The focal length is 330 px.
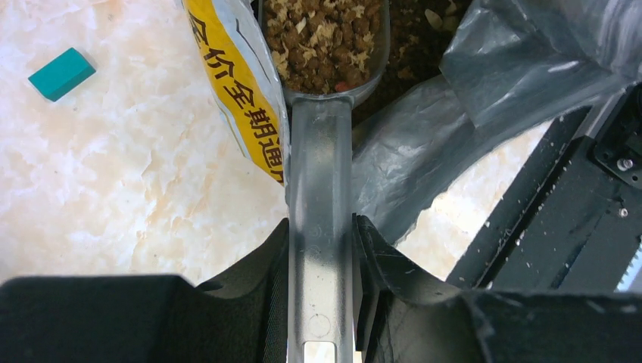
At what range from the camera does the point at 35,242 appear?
0.30m

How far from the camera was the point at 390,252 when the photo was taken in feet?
0.35

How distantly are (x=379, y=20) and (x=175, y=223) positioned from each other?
0.26 m

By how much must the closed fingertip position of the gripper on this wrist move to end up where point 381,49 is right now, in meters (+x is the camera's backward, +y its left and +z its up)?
(-0.002, -0.025, 0.081)

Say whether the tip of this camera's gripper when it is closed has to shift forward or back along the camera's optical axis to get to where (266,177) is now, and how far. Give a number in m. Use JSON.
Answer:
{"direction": "forward", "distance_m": 0.181}

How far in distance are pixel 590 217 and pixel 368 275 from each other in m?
0.39

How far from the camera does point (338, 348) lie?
116 mm

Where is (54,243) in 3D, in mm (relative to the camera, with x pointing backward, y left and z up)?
(-303, 255, -58)

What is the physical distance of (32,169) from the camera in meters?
0.31

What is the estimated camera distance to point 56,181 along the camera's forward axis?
30.9 centimetres

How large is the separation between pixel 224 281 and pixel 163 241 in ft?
0.89

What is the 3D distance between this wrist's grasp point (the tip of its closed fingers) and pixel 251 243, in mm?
192

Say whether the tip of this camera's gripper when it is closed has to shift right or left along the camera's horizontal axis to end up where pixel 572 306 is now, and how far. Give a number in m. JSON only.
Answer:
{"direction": "right", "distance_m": 0.026}

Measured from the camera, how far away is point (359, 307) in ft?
0.34

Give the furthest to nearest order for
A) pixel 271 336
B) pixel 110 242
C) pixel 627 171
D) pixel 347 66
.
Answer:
pixel 627 171
pixel 110 242
pixel 347 66
pixel 271 336

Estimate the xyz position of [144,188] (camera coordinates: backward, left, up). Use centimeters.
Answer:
(-31.7, 17.8, -0.7)

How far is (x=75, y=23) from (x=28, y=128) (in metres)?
0.12

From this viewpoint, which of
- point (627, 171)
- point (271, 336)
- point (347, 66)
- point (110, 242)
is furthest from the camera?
point (627, 171)

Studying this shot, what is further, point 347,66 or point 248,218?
point 248,218

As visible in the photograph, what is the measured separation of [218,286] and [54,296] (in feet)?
0.14

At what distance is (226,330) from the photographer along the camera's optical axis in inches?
1.84

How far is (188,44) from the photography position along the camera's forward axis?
1.106 feet

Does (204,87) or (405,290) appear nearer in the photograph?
(405,290)

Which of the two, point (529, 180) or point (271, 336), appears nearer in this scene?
point (271, 336)

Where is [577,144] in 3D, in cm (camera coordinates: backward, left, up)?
(-36.9, -28.7, 4.2)

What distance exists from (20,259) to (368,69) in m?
0.36

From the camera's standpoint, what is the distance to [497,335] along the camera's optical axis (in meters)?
0.03
